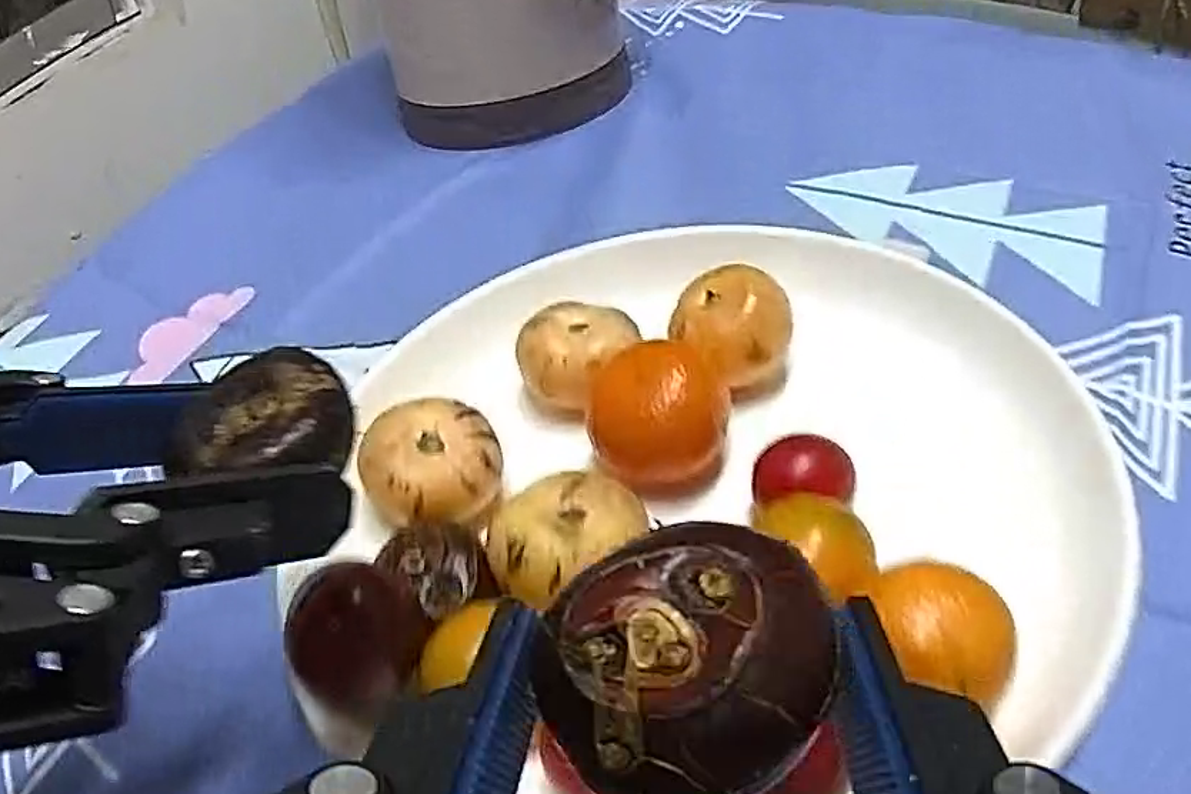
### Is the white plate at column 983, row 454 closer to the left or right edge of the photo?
right

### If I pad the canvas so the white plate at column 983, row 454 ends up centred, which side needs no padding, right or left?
left

